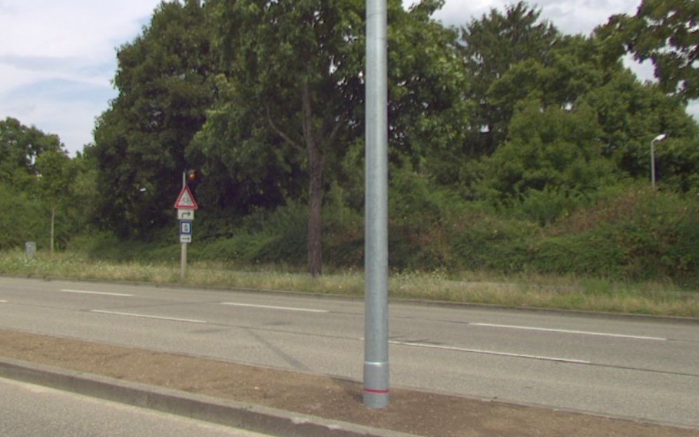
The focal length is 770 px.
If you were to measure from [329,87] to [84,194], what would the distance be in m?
25.1

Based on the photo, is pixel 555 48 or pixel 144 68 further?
pixel 555 48

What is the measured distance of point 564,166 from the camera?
37898mm

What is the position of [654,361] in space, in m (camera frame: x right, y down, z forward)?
(3.54, 1.64, 9.74)

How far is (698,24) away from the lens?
17.5m

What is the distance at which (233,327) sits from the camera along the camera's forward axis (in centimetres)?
1233

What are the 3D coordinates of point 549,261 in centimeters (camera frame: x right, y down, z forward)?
(584, 125, 2409)

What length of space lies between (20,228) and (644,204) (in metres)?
35.2

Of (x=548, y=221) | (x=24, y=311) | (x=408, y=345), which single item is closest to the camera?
(x=408, y=345)

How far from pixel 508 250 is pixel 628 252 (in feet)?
11.4

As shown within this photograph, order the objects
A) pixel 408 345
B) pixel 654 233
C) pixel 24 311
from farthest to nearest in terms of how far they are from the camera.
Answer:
1. pixel 654 233
2. pixel 24 311
3. pixel 408 345

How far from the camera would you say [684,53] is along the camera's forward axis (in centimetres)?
1729

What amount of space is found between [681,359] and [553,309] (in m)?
6.89

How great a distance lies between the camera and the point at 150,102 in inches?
1276

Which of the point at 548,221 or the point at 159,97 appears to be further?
the point at 159,97

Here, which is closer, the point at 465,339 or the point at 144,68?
the point at 465,339

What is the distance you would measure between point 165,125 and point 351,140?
1110 centimetres

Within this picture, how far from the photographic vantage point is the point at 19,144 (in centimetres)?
7379

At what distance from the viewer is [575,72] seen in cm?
4340

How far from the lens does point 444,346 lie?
10454mm

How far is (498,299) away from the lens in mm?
17878

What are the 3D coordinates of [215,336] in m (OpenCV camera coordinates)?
(-1.95, 1.67, 10.97)

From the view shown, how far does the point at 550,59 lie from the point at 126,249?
27.9m
